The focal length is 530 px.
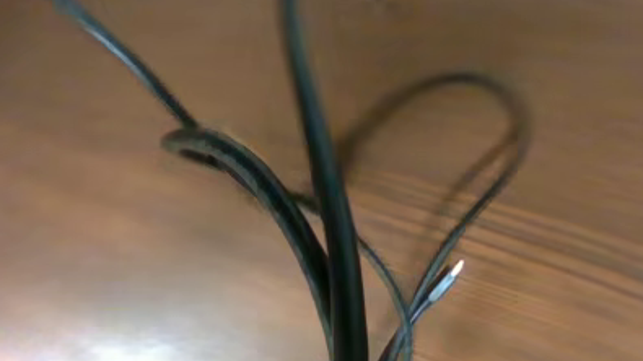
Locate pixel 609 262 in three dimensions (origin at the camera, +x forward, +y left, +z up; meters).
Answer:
(0.279, -0.159, -0.045)

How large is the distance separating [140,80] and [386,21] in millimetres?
255

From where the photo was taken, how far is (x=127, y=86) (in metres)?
0.532

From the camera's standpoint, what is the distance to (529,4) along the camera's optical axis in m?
0.341

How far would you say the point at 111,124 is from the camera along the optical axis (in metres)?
0.531

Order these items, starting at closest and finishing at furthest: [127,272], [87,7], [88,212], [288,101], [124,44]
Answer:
[288,101] → [127,272] → [88,212] → [124,44] → [87,7]

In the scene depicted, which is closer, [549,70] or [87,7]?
[549,70]

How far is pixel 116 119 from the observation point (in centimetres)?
52.9

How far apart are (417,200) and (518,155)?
70 millimetres

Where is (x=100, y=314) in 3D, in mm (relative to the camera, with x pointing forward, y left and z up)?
(475, 195, -119)

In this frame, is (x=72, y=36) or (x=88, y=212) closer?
(x=88, y=212)

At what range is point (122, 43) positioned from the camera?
0.554 metres

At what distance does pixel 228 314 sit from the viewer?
0.403 m

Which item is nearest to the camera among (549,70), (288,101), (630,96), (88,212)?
(630,96)

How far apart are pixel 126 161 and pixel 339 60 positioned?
9.07 inches

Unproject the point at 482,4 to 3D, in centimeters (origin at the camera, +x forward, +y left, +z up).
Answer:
(35.8, -11.0, 12.0)

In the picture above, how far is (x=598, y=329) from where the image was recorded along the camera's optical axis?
27.4 cm

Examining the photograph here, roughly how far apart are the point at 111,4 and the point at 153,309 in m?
0.335

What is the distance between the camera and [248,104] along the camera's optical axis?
1.460 feet

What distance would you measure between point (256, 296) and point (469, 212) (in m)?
0.170

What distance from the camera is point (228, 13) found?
1.589ft

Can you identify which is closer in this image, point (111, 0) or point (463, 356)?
point (463, 356)

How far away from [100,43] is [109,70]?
0.040 meters
